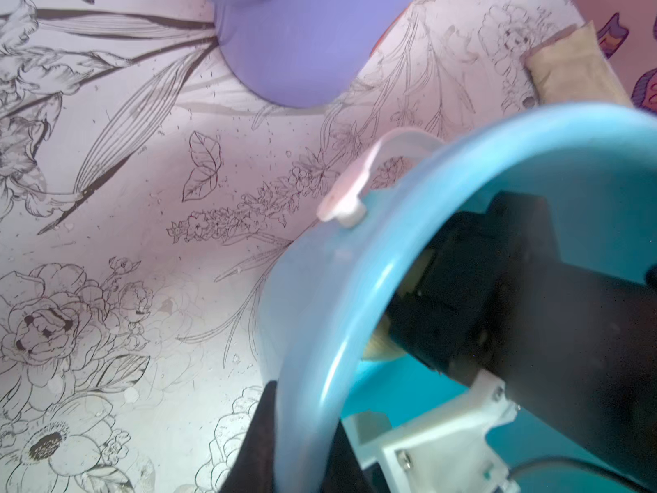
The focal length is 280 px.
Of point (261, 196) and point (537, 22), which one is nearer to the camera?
point (261, 196)

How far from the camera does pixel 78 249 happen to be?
21.3cm

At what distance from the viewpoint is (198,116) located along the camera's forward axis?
256mm

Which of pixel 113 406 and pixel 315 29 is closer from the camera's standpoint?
pixel 315 29

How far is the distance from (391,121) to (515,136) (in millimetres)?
275

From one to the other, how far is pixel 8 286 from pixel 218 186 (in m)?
0.184

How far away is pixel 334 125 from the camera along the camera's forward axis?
0.300 m

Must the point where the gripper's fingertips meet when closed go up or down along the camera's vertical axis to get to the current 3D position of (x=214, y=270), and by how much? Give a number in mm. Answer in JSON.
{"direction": "up", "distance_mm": 29}

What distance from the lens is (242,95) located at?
27.2 cm

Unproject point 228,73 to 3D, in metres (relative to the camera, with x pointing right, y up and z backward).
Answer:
(-0.104, 0.166, -0.270)

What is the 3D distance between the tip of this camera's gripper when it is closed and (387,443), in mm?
53

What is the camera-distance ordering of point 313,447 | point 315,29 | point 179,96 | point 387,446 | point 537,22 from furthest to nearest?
1. point 537,22
2. point 179,96
3. point 315,29
4. point 387,446
5. point 313,447

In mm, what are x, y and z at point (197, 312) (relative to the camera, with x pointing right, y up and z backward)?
(-119, -55, -237)

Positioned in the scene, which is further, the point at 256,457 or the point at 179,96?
the point at 179,96

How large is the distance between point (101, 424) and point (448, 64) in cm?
50.3

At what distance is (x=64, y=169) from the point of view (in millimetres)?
216

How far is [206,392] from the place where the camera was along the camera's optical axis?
0.764 feet

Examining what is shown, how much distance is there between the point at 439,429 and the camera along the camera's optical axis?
113 millimetres

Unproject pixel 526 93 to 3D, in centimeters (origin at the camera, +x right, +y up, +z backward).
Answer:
(25.7, 18.9, -39.3)

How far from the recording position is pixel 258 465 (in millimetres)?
62

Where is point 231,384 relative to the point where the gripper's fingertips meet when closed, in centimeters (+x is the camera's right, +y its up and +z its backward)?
(-7.6, -6.6, -14.5)

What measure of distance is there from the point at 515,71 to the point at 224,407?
1.669ft

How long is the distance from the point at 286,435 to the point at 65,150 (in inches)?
11.65

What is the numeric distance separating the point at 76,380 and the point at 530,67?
601 mm

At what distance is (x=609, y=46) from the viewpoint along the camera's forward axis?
0.473 m

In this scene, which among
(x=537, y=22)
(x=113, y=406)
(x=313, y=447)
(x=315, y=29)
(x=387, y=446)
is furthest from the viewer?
(x=537, y=22)

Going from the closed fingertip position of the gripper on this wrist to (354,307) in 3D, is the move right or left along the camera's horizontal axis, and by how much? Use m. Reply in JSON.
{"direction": "right", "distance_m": 0.016}
